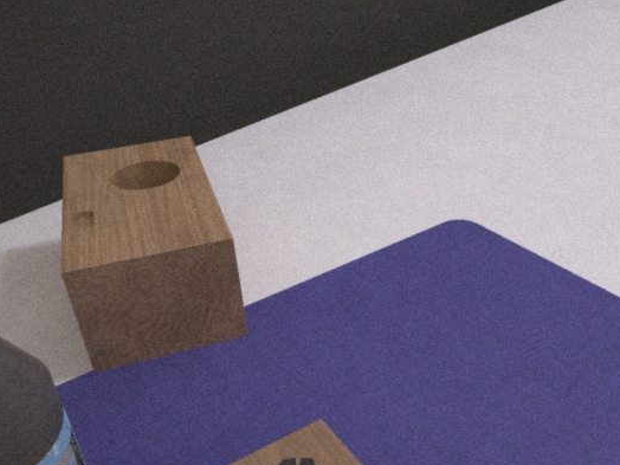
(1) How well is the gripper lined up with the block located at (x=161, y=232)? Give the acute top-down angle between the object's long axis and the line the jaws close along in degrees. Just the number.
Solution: 71
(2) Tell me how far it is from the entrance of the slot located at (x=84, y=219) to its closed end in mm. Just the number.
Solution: 4
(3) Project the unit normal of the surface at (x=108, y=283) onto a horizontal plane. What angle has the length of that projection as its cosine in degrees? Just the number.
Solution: 0
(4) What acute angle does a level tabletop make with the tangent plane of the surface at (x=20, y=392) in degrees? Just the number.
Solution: 61
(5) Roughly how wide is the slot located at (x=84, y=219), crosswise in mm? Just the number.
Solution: 10
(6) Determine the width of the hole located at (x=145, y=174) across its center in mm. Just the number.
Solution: 43
